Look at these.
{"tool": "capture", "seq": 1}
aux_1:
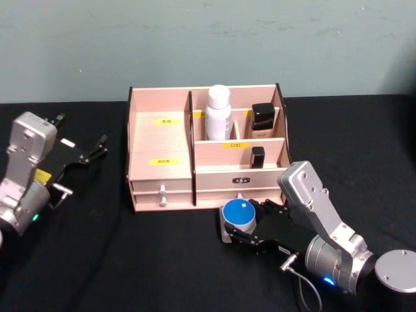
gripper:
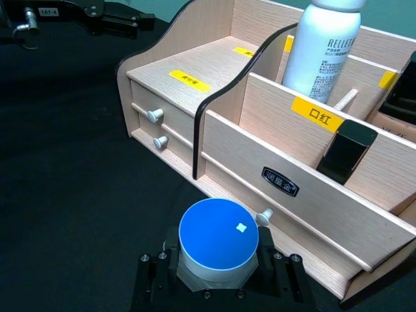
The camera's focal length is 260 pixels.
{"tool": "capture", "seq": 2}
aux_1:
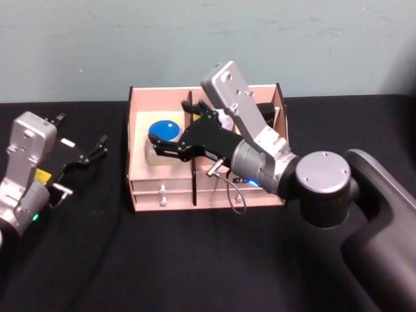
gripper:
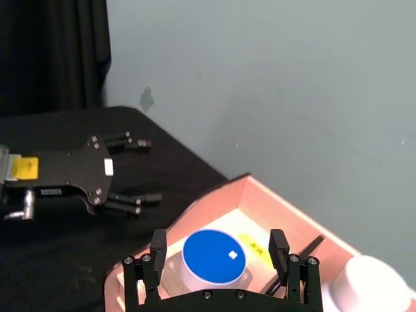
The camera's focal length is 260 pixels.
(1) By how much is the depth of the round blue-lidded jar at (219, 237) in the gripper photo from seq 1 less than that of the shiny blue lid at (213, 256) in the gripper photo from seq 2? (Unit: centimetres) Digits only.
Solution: 5.3
